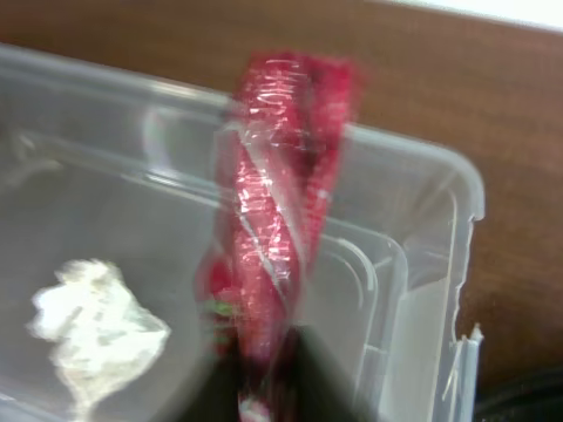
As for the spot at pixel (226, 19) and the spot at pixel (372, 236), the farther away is the spot at pixel (226, 19).
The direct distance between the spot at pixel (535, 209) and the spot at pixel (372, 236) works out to 125 mm.
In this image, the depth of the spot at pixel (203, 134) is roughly 219 mm.
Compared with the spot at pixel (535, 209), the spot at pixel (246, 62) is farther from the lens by 63 mm.
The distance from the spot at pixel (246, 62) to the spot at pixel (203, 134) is 153 mm.
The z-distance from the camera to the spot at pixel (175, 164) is 279 mm.
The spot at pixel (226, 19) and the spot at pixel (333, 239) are 246 mm apart.
